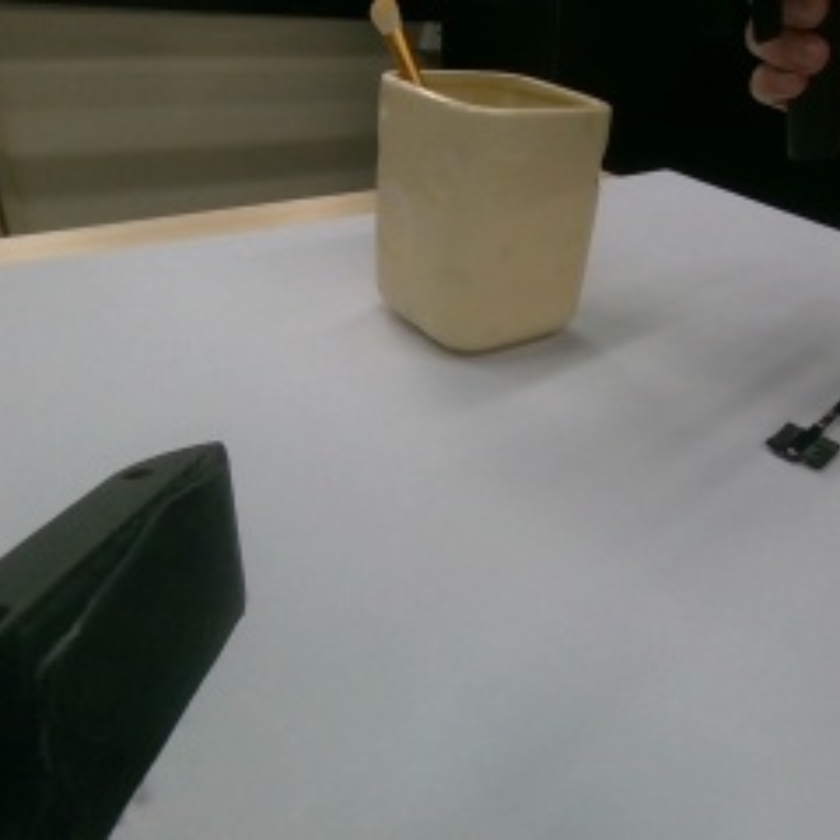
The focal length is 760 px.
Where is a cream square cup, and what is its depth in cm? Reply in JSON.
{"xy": [491, 138], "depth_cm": 29.5}
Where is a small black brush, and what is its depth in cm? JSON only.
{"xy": [803, 446], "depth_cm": 31.8}
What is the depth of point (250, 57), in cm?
150.4
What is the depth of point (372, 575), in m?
0.23
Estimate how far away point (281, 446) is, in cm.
27.8
